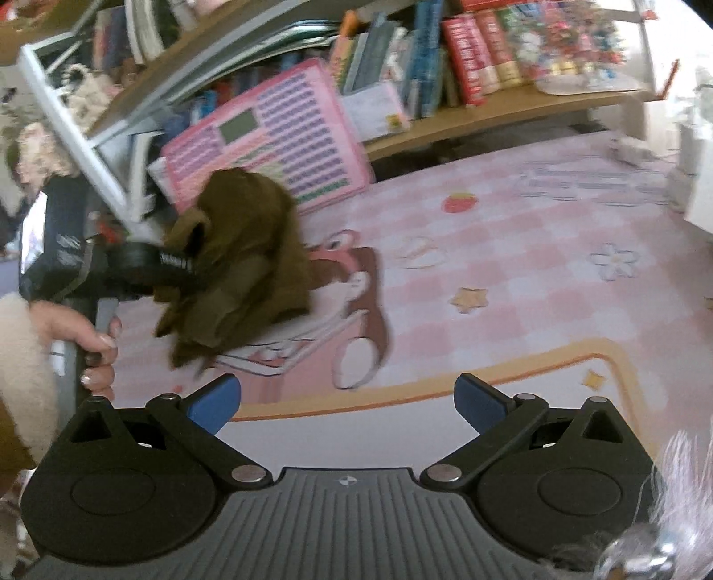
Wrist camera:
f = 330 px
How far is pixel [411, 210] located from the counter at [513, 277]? roughly 16 centimetres
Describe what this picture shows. A gripper is over a desk with a pink cartoon-printed cover, where a crumpled brown cloth lies near a shelf of books and a hand holds another device at the left.
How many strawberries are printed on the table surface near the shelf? There is one strawberry.
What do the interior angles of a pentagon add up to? 540 degrees
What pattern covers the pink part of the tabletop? A checked gingham pattern
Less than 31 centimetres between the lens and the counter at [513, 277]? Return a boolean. true
